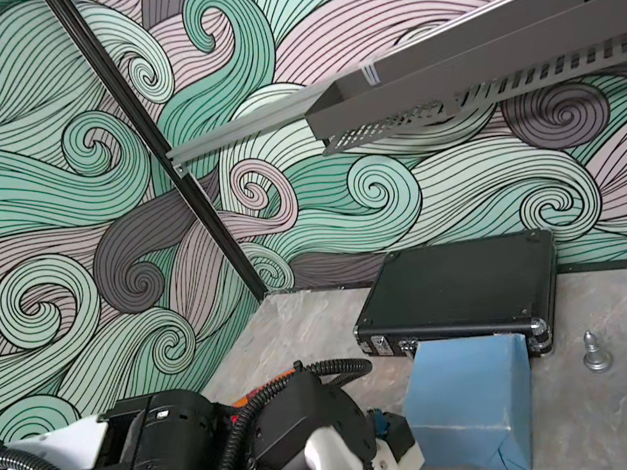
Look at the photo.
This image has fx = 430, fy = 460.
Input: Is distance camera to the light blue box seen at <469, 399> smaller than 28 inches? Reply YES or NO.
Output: YES
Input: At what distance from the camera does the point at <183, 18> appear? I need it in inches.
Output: 29.9 inches
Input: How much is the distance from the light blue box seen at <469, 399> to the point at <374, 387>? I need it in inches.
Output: 8.0 inches
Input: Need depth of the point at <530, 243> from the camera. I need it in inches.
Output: 26.6 inches
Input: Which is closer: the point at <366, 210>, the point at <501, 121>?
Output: The point at <501, 121>
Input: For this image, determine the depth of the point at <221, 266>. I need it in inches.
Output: 43.3 inches
